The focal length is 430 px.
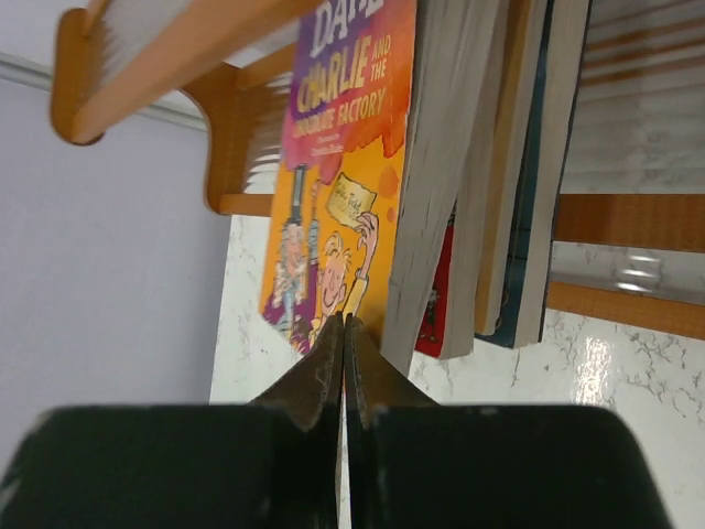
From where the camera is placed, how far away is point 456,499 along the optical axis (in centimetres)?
3.1

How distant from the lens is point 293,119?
8.89 inches

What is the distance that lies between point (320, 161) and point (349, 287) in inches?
2.54

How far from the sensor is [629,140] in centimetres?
30.0

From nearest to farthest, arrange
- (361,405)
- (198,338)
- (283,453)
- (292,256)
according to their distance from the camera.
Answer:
(283,453) → (361,405) → (292,256) → (198,338)

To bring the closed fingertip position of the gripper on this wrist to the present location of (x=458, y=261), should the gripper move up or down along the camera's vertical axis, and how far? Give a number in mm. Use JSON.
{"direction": "up", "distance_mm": 22}

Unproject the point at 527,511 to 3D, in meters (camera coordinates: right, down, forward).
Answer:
(0.012, 0.017, 0.030)

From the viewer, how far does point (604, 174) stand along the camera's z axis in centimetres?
31.2

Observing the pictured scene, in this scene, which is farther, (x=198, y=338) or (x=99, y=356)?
(x=198, y=338)

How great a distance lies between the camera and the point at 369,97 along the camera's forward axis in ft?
0.53

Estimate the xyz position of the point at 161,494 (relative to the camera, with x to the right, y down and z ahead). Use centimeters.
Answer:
(-1.4, 1.7, 3.1)

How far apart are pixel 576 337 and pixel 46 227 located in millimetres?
733

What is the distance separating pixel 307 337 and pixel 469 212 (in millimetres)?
86

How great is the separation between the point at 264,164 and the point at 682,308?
331mm

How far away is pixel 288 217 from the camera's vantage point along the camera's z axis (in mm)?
222

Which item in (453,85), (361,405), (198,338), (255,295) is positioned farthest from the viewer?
(198,338)

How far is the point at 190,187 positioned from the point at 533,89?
72.7cm

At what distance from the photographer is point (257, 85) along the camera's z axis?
41.0 cm

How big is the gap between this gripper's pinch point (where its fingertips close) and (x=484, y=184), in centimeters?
7.5

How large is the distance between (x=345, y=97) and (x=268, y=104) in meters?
0.24

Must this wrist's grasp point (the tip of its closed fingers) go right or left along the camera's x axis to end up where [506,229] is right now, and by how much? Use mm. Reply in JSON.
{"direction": "right", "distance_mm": 63}

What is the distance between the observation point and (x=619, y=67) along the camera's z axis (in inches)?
11.93

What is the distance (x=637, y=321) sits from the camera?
273 millimetres

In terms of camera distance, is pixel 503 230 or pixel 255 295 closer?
pixel 503 230

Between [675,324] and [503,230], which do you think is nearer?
[503,230]

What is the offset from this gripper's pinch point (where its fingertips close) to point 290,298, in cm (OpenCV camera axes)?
(-2.7, -0.5, 6.1)

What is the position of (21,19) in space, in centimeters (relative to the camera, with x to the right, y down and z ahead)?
(-41.1, -30.8, 53.5)
